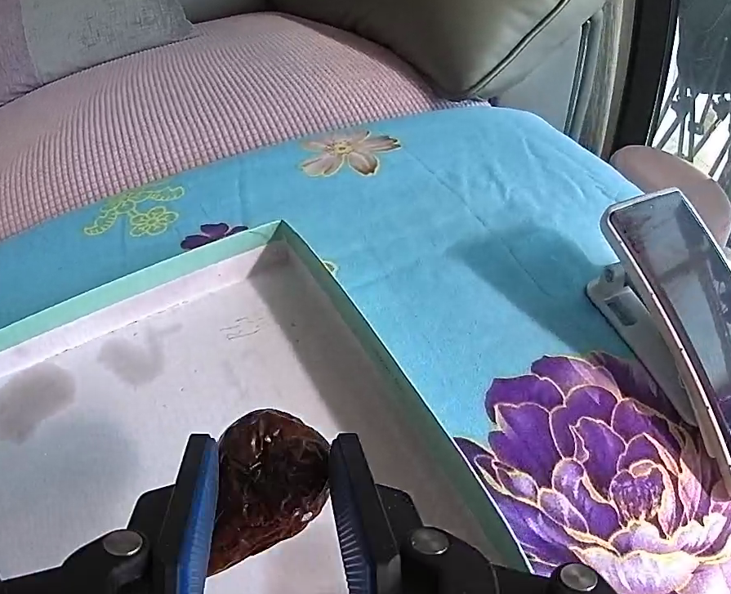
measured depth of the point at 277,83:
48.2 cm
depth to the point at 398,426:
21.5 cm
proximity winner the point at 229,376 vs the point at 91,144:
The point at 229,376
deeper object, the point at 42,395 vs the point at 162,569:
The point at 42,395
